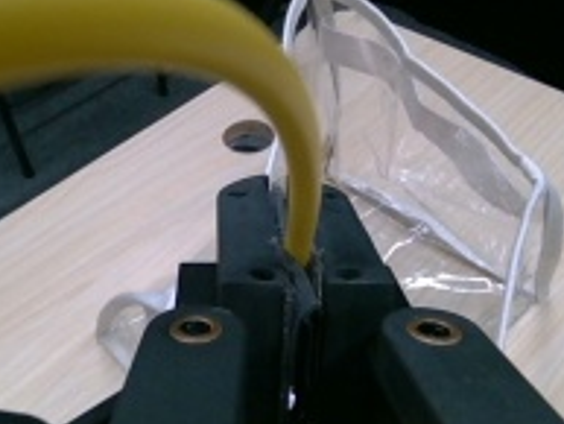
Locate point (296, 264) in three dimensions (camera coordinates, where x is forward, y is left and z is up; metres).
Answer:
(0.093, -0.002, -0.008)

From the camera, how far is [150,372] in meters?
0.066

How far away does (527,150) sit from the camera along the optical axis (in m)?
0.589

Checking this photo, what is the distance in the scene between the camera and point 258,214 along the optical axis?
113 mm

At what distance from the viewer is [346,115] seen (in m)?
0.513

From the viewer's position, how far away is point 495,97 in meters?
0.640

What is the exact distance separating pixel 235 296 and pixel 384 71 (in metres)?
0.346

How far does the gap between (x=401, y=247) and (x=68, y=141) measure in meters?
1.316

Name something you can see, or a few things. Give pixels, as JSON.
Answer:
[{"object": "cord", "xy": [299, 159]}]

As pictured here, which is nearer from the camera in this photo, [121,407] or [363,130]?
[121,407]

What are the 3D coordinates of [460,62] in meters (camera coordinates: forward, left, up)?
(0.682, -0.185, 0.157)

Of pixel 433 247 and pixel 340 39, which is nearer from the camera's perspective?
pixel 340 39

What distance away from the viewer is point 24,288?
49.0 cm

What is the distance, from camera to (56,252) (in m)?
0.513

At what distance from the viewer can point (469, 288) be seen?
48.5cm

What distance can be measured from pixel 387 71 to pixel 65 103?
4.947 ft

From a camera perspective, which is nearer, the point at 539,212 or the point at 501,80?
the point at 539,212
